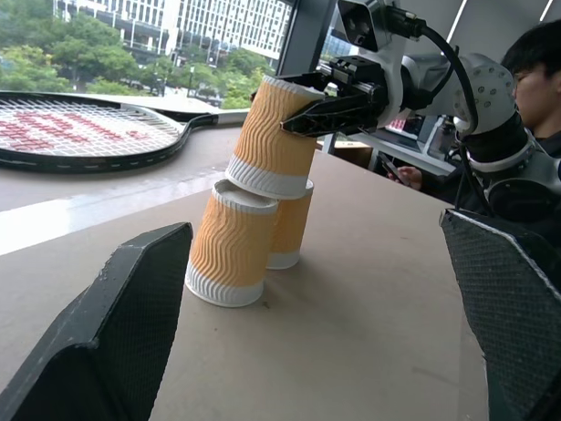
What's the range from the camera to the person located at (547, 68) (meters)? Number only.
0.878
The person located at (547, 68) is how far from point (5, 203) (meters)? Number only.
1.124
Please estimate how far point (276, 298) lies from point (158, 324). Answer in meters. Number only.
0.238
